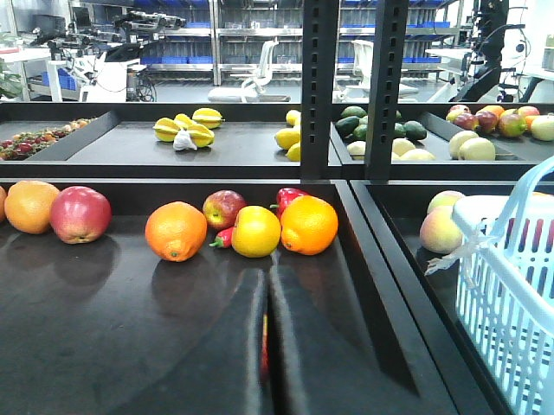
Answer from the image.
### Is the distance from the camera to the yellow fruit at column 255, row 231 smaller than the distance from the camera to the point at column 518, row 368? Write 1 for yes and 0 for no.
0

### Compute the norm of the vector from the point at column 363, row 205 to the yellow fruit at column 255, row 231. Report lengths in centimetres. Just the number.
20.0

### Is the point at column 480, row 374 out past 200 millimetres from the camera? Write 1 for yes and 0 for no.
1

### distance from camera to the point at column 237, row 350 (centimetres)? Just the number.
7.6

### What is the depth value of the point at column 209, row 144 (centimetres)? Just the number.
129.7

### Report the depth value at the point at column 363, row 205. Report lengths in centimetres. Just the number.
72.9

